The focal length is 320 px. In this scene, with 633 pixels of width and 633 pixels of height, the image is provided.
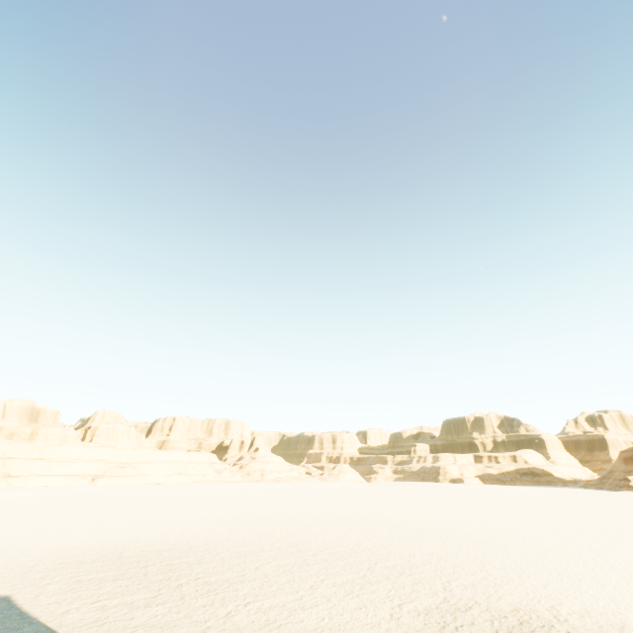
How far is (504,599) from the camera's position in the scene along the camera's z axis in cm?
1145

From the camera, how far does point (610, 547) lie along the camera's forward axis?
19.4 m

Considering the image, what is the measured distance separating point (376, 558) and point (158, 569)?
34.8 ft

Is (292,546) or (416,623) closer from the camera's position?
(416,623)

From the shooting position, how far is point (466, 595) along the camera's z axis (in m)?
11.8

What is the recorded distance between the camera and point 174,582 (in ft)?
42.3

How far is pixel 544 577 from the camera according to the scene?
1391 centimetres

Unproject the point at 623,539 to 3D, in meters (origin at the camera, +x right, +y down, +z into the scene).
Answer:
(20.98, 15.24, 21.62)

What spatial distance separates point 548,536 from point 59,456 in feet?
293

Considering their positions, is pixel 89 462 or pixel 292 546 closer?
pixel 292 546

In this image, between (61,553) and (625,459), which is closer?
(61,553)

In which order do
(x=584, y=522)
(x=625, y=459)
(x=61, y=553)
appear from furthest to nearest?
(x=625, y=459)
(x=584, y=522)
(x=61, y=553)

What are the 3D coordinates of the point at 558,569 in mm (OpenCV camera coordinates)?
(11491, 12008, 15039)

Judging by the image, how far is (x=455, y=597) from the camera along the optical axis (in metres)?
11.6

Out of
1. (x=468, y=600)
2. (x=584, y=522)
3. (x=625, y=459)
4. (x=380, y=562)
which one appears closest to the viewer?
(x=468, y=600)

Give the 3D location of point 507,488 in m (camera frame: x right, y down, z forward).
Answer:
(43.76, 39.24, 72.38)

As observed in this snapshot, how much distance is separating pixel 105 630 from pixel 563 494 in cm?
7900

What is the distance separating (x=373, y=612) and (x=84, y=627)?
8.71 metres

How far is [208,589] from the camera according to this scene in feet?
39.7

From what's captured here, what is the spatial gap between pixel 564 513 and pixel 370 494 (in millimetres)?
30853

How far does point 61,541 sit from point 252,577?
14.6 metres

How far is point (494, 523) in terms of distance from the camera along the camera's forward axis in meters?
27.4

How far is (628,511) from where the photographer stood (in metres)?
36.1
